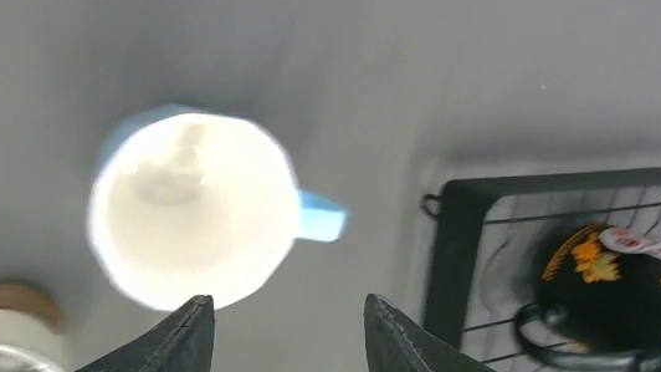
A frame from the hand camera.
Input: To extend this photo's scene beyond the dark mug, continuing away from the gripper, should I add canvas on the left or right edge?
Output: right
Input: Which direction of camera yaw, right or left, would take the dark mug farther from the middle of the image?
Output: left
